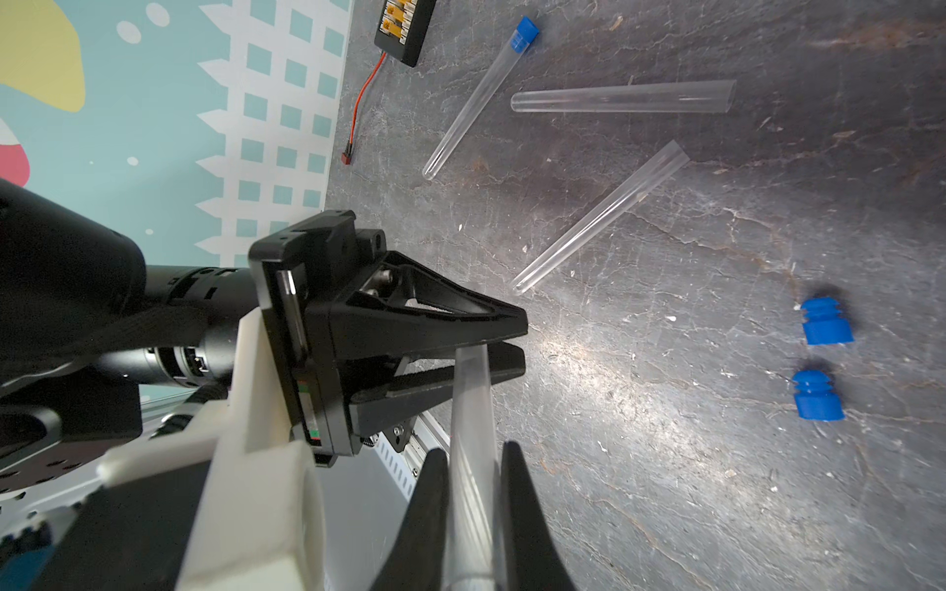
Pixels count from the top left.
So is the blue stopper @ (x=526, y=32) left of the fingers, or right of them? Answer in a sentence. In this image, the blue stopper @ (x=526, y=32) sits on the gripper's right.
In the image seen by the wrist camera, must the arm shift upward or downward to aim at the blue stopper @ (x=526, y=32)? Answer in a sentence. For the jaws to point directly at the blue stopper @ (x=526, y=32), the camera frame direction is up.
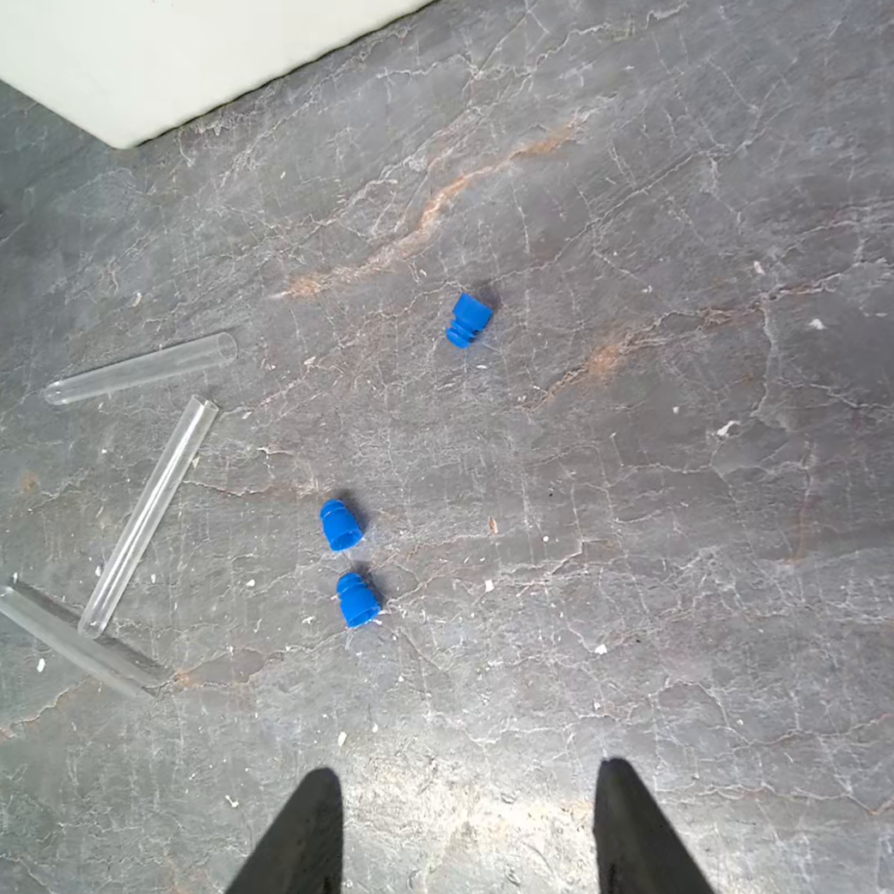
So is the cross tube @ (x=69, y=633) left of the fingers, or right of them? Answer in a sentence. In this image, the cross tube @ (x=69, y=633) sits on the gripper's left.
